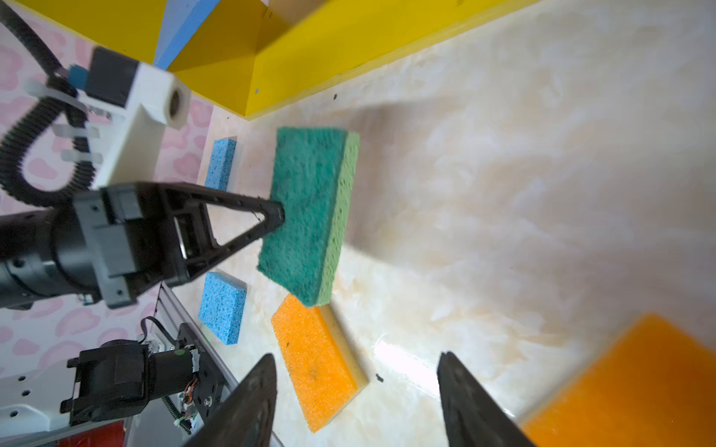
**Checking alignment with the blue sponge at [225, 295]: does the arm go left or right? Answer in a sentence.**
To center on the blue sponge at [225, 295], the arm must translate left.

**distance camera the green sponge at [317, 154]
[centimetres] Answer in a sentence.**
Seen from the camera, the green sponge at [317, 154] lies at a depth of 17.1 centimeters.

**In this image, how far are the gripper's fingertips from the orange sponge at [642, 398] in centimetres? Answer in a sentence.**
The distance from the fingertips to the orange sponge at [642, 398] is 12.7 centimeters.

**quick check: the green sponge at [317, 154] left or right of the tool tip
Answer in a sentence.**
The lateral correction needed for the green sponge at [317, 154] is to the left.

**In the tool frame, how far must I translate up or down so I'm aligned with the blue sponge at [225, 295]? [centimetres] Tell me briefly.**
Shift 17.4 centimeters down.

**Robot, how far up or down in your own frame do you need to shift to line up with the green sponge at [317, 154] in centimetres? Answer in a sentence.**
In the tool frame, the green sponge at [317, 154]'s up/down displacement from the approach line is 5.1 centimeters up.

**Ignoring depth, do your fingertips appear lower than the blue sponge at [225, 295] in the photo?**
Yes.

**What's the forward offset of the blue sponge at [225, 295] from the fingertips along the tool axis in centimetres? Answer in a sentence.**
Along where the gripper points, the separation between its tips and the blue sponge at [225, 295] is 23.6 centimeters.

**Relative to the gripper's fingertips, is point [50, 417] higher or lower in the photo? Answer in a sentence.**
In the photo, point [50, 417] appears lower than the gripper's fingertips.

